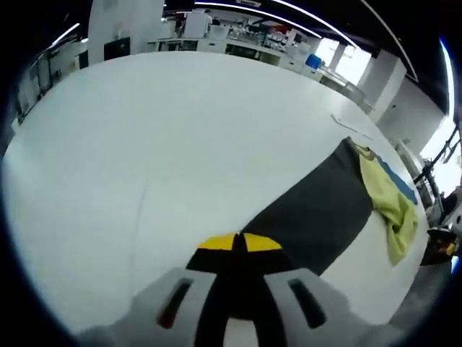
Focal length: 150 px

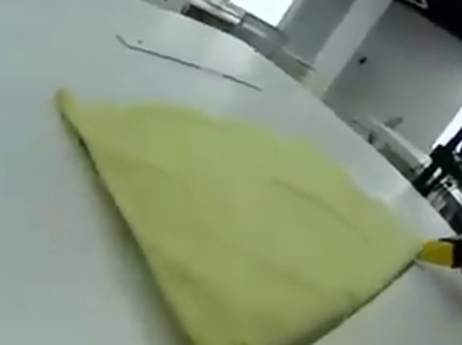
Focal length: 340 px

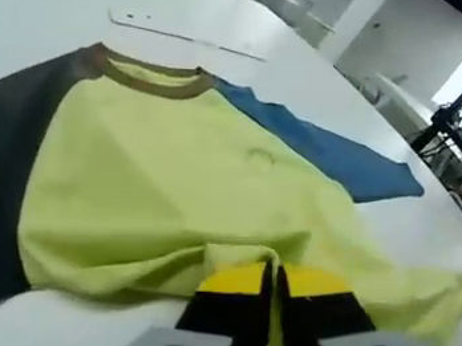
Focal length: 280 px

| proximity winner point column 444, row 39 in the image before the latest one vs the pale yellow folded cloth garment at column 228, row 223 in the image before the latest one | pale yellow folded cloth garment at column 228, row 223 in the image before the latest one |
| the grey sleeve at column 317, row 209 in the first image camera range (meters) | 0.169 |
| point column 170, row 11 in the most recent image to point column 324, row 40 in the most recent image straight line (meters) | 4.096 |
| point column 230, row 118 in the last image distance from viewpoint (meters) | 0.279 |
